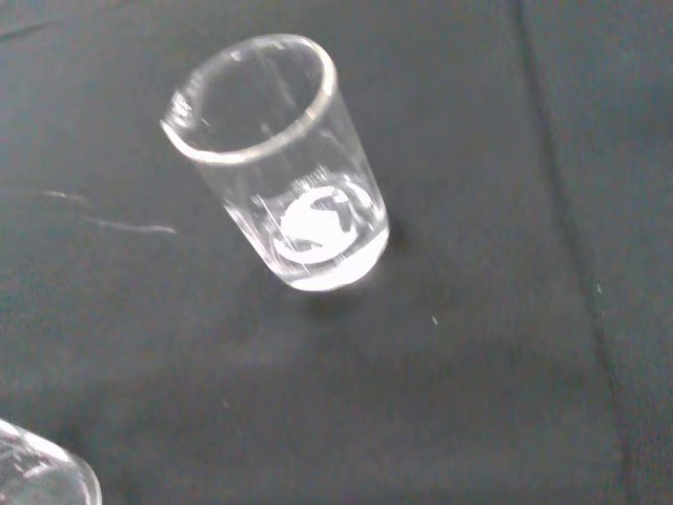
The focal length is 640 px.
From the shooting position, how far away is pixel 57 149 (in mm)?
442

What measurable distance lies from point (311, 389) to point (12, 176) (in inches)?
11.50

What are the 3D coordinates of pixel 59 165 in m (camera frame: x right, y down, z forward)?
(-0.186, -0.058, 0.431)

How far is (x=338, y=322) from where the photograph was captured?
0.289 m

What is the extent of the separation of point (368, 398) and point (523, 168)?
0.133 meters

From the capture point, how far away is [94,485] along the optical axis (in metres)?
0.275

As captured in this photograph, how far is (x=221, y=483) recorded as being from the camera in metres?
0.261

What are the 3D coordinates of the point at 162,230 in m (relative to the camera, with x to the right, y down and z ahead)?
(-0.099, -0.013, 0.361)

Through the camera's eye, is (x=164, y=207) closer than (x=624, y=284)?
No

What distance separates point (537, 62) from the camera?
0.346 metres

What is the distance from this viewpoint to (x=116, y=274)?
1.158 feet

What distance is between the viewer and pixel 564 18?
1.181 feet

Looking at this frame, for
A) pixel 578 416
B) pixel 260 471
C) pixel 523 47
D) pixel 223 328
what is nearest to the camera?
pixel 578 416

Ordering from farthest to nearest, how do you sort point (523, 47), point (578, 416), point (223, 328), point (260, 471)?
point (523, 47), point (223, 328), point (260, 471), point (578, 416)

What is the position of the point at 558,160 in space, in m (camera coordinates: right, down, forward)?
(0.103, -0.044, 0.304)

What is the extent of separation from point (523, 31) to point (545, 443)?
0.237 meters

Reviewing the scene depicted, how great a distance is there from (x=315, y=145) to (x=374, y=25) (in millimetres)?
193

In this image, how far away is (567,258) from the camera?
0.272 metres

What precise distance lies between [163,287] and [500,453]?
189 millimetres

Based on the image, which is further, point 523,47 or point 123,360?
point 523,47

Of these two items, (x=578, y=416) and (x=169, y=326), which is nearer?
(x=578, y=416)

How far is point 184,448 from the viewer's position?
0.276 m

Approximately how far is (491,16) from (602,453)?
0.857 ft
